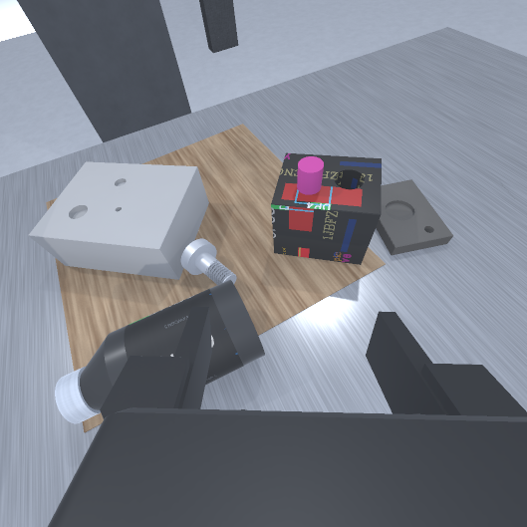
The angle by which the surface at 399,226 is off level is 0 degrees.
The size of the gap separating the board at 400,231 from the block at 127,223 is 6.0 inches.
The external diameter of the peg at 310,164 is 0.7 inches.
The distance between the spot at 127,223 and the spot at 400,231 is 8.9 inches.
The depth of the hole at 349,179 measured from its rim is 0.6 inches.
